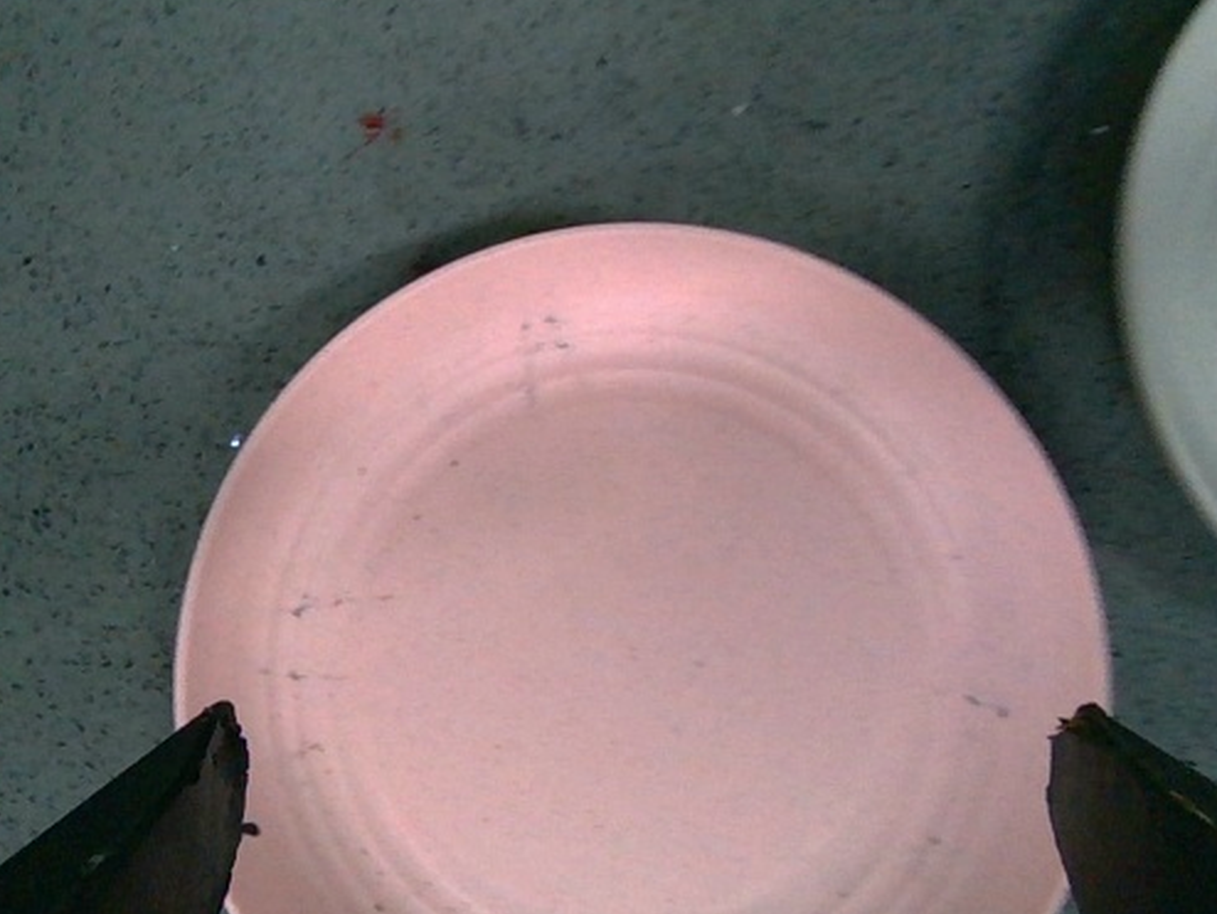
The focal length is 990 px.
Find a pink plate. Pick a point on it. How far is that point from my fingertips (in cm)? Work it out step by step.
Where the fingertips would meet: pixel (639, 741), depth ≈ 10.2 cm
Pink plate: pixel (644, 612), depth ≈ 25.9 cm
Forward = object depth − fingertip depth = 25.9 − 10.2 = 15.7 cm
Right of the fingertips ≈ 1.5 cm
Down from the fingertips ≈ -0.1 cm
Total distance = √(forward² + right² + down²) = √(15.7² + 1.5² + (-0.1)²) = 15.8 cm
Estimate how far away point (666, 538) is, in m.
0.261
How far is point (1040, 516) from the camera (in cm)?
23.8
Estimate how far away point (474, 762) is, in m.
0.256
